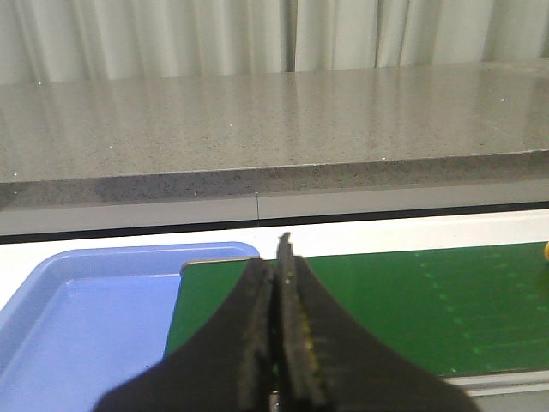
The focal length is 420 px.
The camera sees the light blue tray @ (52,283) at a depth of 493 millimeters.
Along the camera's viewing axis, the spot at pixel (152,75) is 1084 millimeters out.
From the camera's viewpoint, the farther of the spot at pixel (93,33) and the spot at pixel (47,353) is the spot at pixel (93,33).
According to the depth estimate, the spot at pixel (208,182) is 578 millimeters from the camera.
